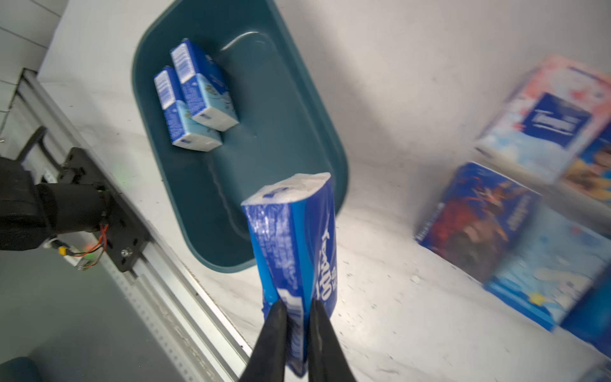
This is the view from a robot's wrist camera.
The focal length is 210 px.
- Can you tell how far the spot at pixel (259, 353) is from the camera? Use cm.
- 6.5 cm
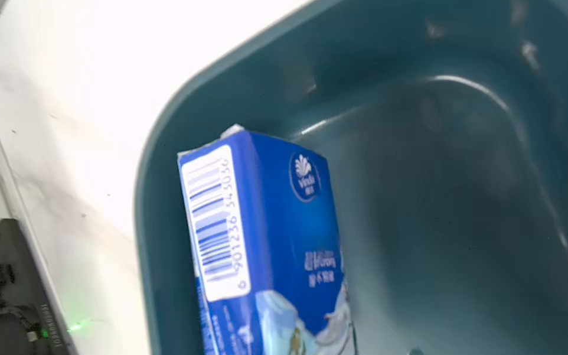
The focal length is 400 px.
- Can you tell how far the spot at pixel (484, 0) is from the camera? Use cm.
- 12.5 cm
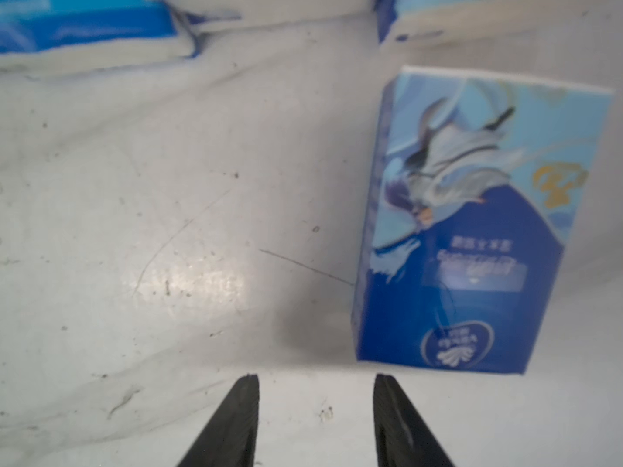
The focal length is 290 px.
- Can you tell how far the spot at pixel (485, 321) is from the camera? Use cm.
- 7.9 cm
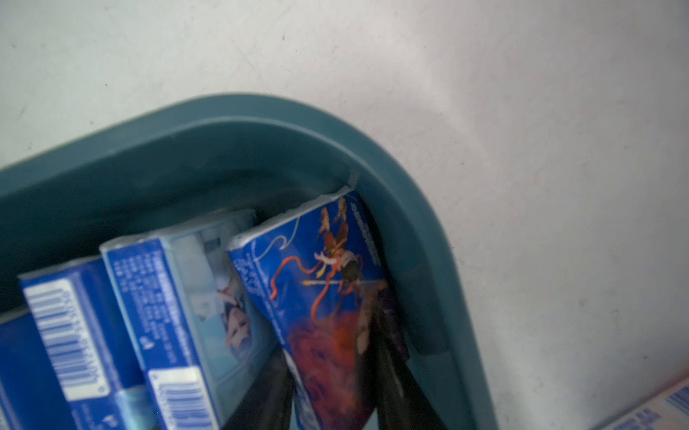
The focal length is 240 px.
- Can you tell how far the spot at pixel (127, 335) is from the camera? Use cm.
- 7.2 cm
